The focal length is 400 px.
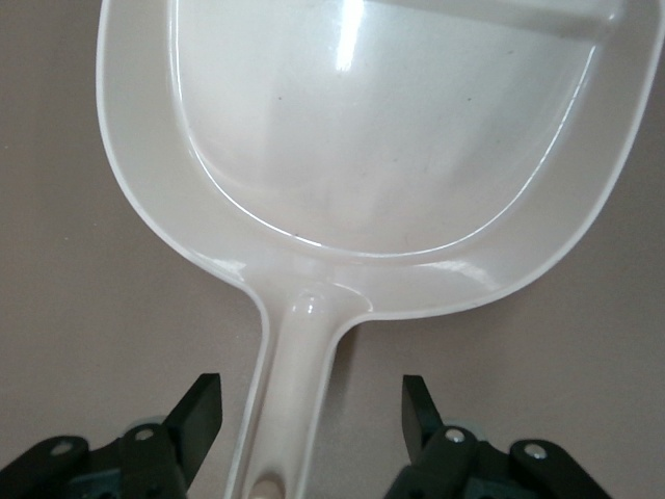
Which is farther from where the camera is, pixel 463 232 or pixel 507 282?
pixel 463 232

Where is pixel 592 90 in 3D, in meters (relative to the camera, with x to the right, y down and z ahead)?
(0.123, -0.078, 0.191)

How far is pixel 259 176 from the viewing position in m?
0.216

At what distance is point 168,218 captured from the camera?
174mm

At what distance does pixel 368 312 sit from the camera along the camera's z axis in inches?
7.03

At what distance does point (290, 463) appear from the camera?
180mm

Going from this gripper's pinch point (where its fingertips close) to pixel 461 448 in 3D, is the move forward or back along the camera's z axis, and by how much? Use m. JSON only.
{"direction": "back", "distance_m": 0.059}

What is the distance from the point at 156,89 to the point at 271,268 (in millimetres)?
107

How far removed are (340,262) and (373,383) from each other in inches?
2.92

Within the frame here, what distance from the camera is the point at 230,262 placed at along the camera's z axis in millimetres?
182

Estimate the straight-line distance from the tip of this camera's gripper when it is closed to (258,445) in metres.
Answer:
0.037

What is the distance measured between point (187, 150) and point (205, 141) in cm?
1.0

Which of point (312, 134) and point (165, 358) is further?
point (165, 358)

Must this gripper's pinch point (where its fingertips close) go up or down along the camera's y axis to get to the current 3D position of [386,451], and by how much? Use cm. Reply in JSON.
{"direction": "down", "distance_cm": 5.2}

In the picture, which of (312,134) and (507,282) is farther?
(312,134)

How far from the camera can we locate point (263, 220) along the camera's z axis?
217mm

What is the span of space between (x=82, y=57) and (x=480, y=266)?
23.8 centimetres

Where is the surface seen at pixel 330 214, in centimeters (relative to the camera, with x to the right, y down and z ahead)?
(-0.3, -2.1, 21.6)

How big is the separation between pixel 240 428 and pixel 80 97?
210mm

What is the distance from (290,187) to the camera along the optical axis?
216mm

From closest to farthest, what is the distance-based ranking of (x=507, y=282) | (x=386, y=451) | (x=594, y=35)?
1. (x=507, y=282)
2. (x=594, y=35)
3. (x=386, y=451)

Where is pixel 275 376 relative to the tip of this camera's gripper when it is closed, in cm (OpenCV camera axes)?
(-1.7, -0.7, 1.8)

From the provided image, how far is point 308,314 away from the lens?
185mm

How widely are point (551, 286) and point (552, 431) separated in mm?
83

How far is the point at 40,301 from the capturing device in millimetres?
242

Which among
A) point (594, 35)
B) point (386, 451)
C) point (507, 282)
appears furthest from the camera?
point (386, 451)

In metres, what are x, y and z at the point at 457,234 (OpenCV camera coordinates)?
(0.063, -0.010, 0.209)
